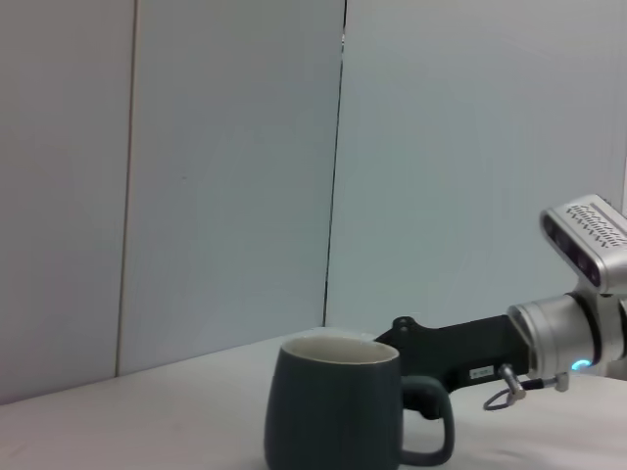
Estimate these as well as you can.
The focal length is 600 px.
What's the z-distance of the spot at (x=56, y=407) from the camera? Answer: about 0.506 m
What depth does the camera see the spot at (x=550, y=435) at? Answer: about 0.504 m
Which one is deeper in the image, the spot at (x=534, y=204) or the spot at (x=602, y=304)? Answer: the spot at (x=534, y=204)
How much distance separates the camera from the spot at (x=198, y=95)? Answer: about 0.643 m
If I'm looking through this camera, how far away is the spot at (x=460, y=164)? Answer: about 0.796 m
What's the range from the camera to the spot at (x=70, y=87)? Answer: about 0.518 m
